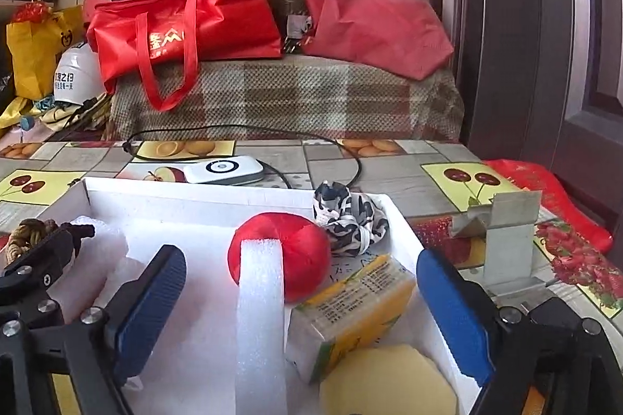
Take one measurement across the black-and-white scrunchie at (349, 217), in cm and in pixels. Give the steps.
Actual span ~ 6.0 cm
Edges: (331, 183), (366, 249)
Span in the image = sqrt((366 - 331)**2 + (249 - 183)**2) = 75 px
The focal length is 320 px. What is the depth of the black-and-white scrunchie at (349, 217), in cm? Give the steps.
Depth = focal length * actual span / span in the image = 320 * 6.0 / 75 = 25.6 cm
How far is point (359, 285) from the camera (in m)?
0.153
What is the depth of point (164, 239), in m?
0.250
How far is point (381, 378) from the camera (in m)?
0.121
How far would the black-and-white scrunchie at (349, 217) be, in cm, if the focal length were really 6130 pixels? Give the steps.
Depth = focal length * actual span / span in the image = 6130 * 6.0 / 75 = 490.4 cm
